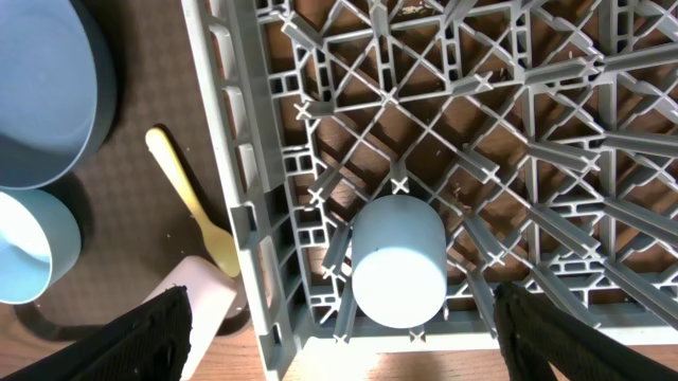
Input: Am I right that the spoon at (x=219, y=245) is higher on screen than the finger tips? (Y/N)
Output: Y.
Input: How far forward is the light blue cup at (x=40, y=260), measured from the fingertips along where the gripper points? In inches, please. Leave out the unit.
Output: 10
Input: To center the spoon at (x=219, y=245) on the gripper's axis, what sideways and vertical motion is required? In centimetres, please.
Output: left by 11, then down by 12
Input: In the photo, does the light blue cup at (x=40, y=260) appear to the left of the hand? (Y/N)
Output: Y.
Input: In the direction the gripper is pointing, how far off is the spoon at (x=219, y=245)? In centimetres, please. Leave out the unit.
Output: 21
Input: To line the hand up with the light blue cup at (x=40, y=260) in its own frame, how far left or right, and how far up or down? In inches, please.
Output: left by 13, then down by 6
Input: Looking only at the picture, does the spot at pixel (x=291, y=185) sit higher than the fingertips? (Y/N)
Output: Y.
